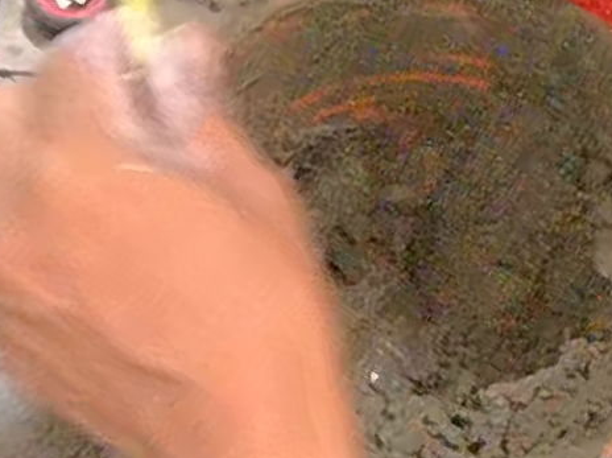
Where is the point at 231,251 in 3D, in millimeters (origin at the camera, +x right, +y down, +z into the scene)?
(-18, 5, 197)

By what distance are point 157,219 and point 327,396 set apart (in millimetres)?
57

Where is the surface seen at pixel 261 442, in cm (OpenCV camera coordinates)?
(-1.0, 4.9, 18.8)

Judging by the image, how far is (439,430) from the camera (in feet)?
1.117

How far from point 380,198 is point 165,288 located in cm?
33.4

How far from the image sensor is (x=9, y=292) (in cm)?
19.9

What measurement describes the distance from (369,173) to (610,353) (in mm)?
215

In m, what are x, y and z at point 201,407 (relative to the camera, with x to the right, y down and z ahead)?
(-0.024, 0.041, 0.191)

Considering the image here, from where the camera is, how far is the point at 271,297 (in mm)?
197

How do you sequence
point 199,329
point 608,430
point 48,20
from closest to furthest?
point 199,329, point 608,430, point 48,20

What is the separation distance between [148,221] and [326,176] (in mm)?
320

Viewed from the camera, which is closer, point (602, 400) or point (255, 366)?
point (255, 366)

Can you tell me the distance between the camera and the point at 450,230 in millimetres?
508

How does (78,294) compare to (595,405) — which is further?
(595,405)

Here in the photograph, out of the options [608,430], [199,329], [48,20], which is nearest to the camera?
[199,329]

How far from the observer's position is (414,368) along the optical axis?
436 millimetres

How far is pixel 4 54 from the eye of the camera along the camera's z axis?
0.596m

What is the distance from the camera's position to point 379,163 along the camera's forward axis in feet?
1.668

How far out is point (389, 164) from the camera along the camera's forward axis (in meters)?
0.508

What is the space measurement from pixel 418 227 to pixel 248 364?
33.3cm

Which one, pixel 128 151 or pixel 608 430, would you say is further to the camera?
pixel 608 430

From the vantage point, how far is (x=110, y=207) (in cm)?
18.7
